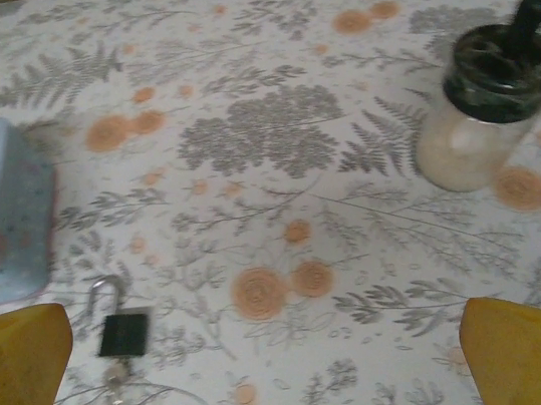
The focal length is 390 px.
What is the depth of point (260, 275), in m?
0.293
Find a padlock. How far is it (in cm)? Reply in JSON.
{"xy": [124, 333], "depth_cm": 27.6}
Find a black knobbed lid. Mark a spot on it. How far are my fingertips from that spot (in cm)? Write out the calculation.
Where the fingertips would meet: pixel (265, 322), depth ~ 9.3 cm
Black knobbed lid: pixel (502, 78), depth ~ 22.1 cm
Forward = object depth - fingertip depth = 22.1 - 9.3 = 12.8 cm
Right of the fingertips ~ 13.6 cm
Down from the fingertips ~ -8.9 cm
Straight-line distance = sqrt(forward**2 + right**2 + down**2) = sqrt(12.8**2 + 13.6**2 + (-8.9)**2) = 20.7 cm
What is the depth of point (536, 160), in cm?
31.2
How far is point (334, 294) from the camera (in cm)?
27.9
